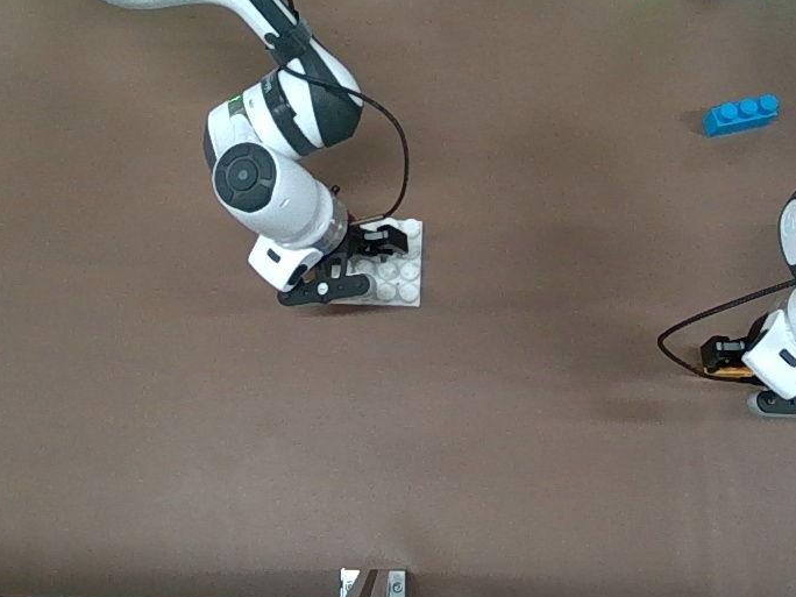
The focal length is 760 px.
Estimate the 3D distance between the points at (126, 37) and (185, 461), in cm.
67.8
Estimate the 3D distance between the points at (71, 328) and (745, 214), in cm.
99.5
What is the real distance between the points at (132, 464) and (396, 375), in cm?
37.4
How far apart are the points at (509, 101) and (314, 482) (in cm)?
63.9
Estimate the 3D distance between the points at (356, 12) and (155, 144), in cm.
38.6
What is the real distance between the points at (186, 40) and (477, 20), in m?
0.474
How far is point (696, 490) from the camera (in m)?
0.997
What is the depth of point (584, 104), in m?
1.189
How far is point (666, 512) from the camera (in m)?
0.996
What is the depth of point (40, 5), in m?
1.260
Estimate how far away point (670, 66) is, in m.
1.209
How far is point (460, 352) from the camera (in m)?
1.064
